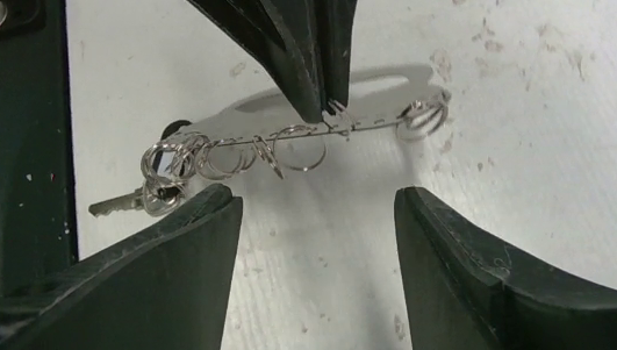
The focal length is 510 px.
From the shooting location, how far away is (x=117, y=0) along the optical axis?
0.344 meters

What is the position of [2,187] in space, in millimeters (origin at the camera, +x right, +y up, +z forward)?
(-181, -7, 304)

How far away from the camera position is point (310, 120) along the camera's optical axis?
194 mm

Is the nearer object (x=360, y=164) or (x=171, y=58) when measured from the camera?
(x=360, y=164)

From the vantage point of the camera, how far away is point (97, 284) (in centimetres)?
7.9

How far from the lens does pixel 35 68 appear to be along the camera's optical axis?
0.332m

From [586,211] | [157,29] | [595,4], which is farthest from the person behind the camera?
[157,29]

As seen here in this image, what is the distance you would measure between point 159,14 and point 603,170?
0.284 meters

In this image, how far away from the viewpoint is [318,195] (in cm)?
27.4

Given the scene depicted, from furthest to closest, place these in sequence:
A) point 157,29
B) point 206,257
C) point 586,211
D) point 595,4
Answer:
point 157,29 → point 595,4 → point 586,211 → point 206,257

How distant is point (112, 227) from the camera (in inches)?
11.27

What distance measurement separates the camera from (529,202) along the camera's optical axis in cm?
25.5

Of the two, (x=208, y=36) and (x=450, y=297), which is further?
(x=208, y=36)

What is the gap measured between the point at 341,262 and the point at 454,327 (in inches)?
6.81

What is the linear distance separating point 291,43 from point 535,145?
0.553 ft

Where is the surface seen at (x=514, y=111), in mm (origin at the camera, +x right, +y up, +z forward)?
(114, 35, 273)

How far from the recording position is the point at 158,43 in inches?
12.79

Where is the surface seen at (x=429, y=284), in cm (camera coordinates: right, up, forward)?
(2.5, -2.3, 10.7)

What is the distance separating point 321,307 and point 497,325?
0.635 ft

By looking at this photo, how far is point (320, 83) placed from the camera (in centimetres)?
17.5

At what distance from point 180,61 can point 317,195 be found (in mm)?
127

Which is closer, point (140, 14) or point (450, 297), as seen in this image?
point (450, 297)

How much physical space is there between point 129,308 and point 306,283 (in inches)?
7.51
